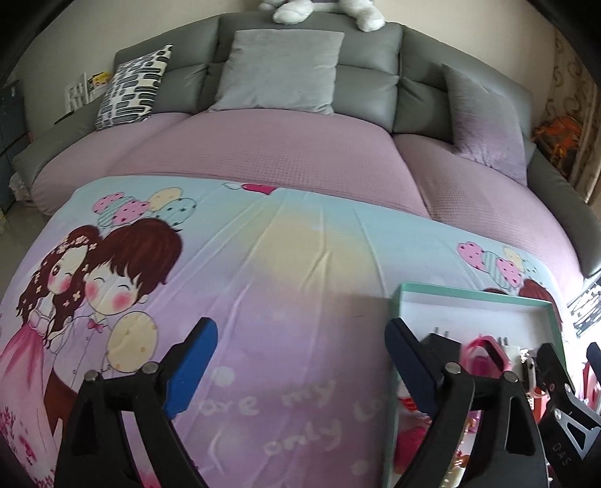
Q1. I need to know which is nearer the camera, the spot at pixel (x=425, y=194) or the tablecloth at (x=262, y=281).
A1. The tablecloth at (x=262, y=281)

Q2. I'd like the distance from the camera to the spot at pixel (x=228, y=246). In centimeters, please.
A2. 24 cm

Q3. From where this photo was taken, how far away is the box at (x=470, y=294)? In centimeters, please.
A3. 19 cm

Q4. Estimate the distance between the camera and the spot at pixel (x=283, y=455). In centimeters, please.
A4. 12 cm

Q5. distance from camera to the spot at pixel (x=195, y=364)? In centimeters, please.
A5. 8 cm

